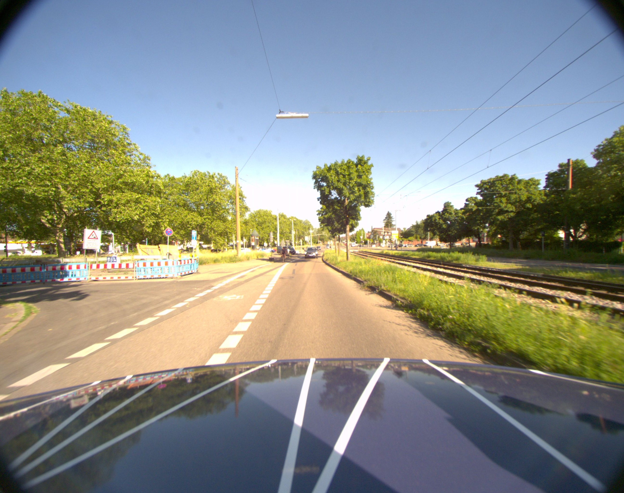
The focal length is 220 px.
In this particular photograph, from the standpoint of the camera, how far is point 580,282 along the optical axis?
880cm

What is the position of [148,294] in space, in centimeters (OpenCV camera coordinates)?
(-668, 182, 887)

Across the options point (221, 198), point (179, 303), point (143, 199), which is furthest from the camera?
point (221, 198)

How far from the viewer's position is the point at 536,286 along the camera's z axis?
823cm

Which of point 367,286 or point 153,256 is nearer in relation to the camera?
point 367,286

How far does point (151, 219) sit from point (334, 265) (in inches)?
920

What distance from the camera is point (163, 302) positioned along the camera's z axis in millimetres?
7326

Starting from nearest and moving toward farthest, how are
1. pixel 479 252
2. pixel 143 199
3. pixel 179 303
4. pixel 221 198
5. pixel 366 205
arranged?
pixel 179 303 < pixel 366 205 < pixel 143 199 < pixel 479 252 < pixel 221 198

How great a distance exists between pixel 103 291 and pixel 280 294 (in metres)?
8.44

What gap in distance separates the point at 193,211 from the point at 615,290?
4649cm

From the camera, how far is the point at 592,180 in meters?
19.4

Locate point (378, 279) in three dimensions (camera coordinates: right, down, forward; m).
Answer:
(2.32, 1.09, 7.81)

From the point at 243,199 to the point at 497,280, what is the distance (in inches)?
1773

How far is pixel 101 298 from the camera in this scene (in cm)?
836

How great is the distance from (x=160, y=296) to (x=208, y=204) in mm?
38499

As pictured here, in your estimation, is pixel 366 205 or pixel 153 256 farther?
pixel 153 256

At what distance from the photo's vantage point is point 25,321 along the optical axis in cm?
569

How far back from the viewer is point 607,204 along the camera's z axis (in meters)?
18.9

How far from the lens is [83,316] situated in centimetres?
594

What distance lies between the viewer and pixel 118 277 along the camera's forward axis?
576 inches

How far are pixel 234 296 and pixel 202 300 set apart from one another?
3.34ft

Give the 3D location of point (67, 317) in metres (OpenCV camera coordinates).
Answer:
(-6.73, 1.87, 6.00)

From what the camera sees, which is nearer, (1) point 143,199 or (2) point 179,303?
(2) point 179,303
